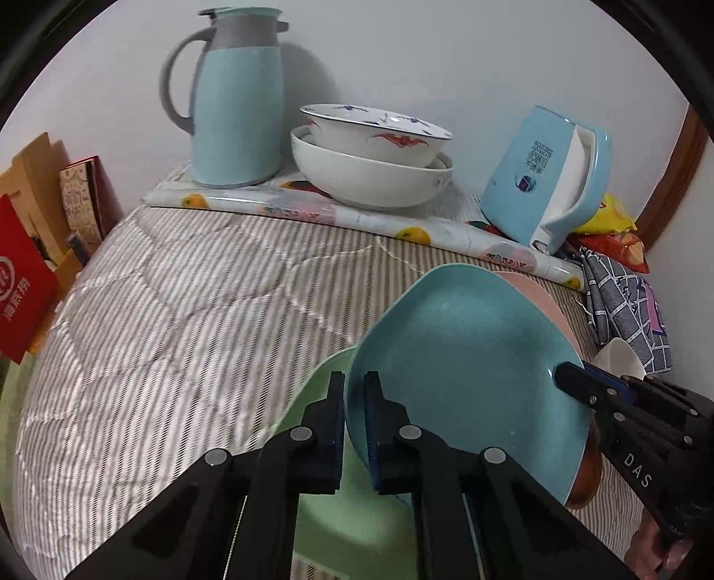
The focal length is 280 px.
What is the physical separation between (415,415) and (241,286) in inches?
6.75

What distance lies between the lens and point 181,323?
0.190 meters

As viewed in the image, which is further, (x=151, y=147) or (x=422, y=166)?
(x=151, y=147)

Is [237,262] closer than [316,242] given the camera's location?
Yes

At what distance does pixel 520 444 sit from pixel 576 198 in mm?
282

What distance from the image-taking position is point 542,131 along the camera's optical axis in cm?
22.8

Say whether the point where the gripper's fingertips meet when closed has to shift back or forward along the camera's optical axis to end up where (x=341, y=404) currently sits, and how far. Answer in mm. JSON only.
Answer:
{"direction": "back", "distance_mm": 33}

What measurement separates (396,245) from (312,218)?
92 mm

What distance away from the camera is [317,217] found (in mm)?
267

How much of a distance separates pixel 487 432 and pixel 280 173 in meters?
0.373

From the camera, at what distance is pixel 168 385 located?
16.0 cm

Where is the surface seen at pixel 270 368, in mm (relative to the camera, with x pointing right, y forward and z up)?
(-58, 184, -41)

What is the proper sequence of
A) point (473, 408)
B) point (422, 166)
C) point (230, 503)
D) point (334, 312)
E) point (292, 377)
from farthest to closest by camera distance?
1. point (422, 166)
2. point (334, 312)
3. point (292, 377)
4. point (473, 408)
5. point (230, 503)

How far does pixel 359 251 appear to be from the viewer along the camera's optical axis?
0.870ft

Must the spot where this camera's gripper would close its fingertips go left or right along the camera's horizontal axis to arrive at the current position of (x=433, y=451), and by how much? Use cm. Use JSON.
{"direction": "right", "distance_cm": 2.4}

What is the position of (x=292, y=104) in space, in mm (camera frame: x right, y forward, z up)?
(-91, 319, 309)

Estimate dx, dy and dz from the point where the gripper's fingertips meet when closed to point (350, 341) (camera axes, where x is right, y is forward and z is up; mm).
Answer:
(-1, 76, 11)

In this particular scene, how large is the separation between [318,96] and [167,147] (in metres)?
0.295

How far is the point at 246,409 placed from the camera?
163 mm

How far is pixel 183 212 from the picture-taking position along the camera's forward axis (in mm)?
264

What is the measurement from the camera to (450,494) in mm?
54

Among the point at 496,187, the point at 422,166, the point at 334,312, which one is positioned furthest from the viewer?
the point at 496,187

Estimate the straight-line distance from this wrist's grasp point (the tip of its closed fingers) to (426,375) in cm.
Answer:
4.1

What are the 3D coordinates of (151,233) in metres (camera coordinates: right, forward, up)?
(-0.227, 0.239, 0.087)

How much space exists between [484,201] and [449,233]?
138mm

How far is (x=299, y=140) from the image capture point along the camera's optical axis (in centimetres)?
23.2
